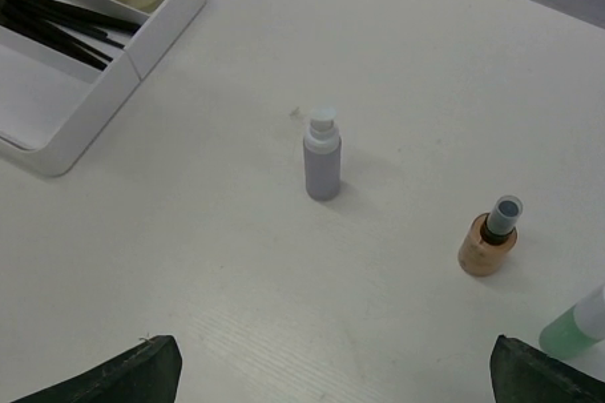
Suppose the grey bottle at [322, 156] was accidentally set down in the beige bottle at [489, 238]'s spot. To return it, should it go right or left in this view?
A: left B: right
A: left
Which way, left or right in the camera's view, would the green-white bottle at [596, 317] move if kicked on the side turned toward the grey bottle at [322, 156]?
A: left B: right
B: right
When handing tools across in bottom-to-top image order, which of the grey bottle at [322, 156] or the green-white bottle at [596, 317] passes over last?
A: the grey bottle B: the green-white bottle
A: the grey bottle
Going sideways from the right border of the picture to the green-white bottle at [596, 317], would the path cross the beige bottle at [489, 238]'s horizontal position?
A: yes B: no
B: no
